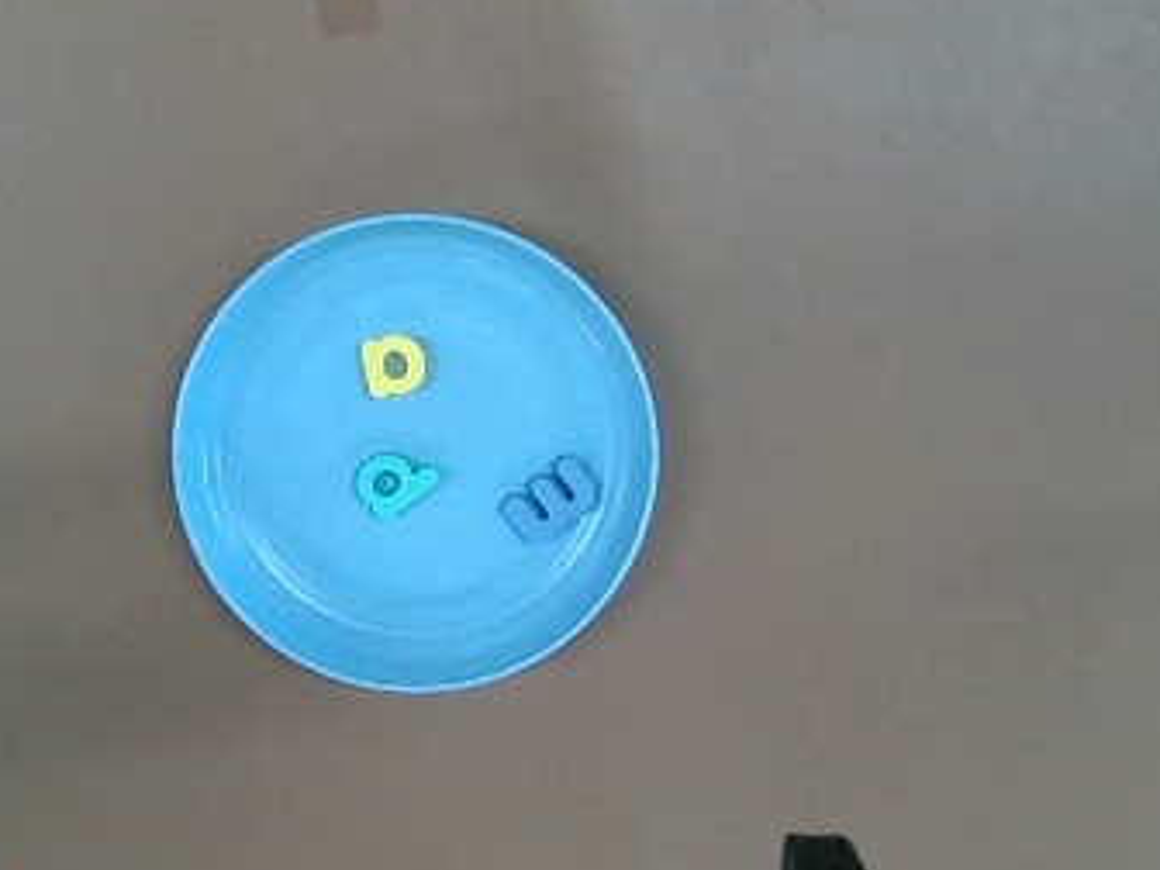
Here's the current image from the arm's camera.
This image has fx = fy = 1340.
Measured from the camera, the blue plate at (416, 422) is 22.1 in away.
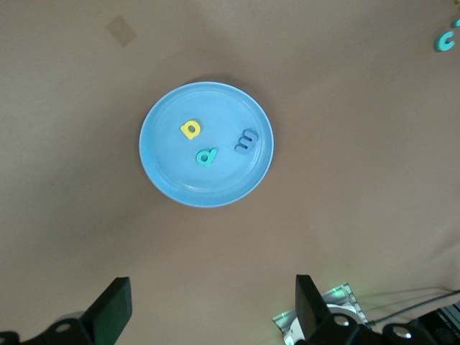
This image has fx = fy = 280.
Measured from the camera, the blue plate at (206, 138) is 16.7 in away.
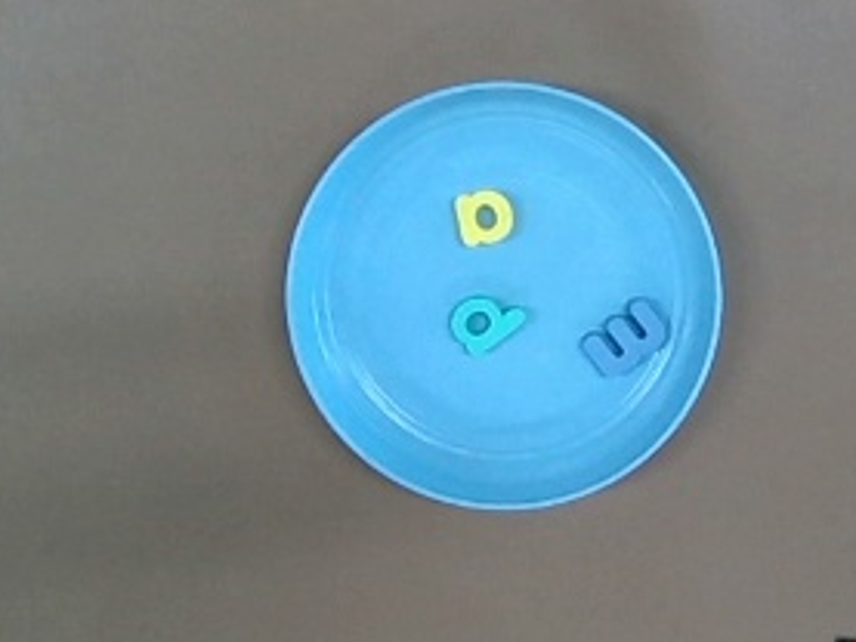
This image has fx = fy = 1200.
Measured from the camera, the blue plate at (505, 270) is 22.1 in away.
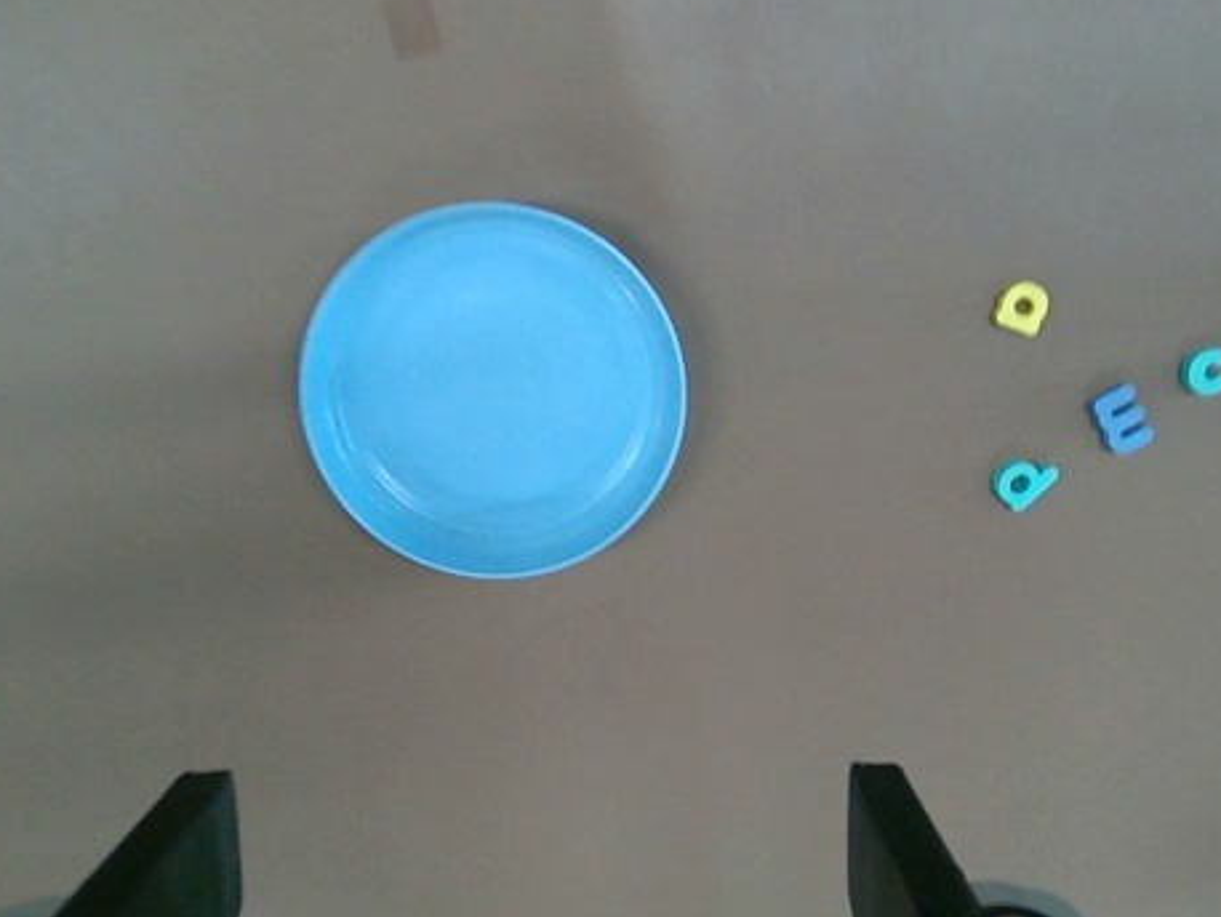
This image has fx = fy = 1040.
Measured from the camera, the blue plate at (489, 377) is 21.6 in away.
